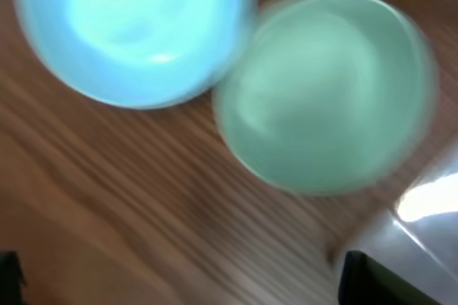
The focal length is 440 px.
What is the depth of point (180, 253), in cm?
33.7
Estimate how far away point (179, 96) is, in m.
0.250
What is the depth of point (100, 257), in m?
0.340
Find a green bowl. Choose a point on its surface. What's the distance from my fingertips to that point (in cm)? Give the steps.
Where the fingertips would meet: at (181, 272), depth ≈ 9.5 cm
Green bowl: at (324, 94), depth ≈ 29.0 cm
Forward = object depth − fingertip depth = 29.0 − 9.5 = 19.5 cm
Right of the fingertips ≈ 9.3 cm
Down from the fingertips ≈ -4.9 cm
Straight-line distance = √(forward² + right² + down²) = √(19.5² + 9.3² + (-4.9)²) = 22.2 cm
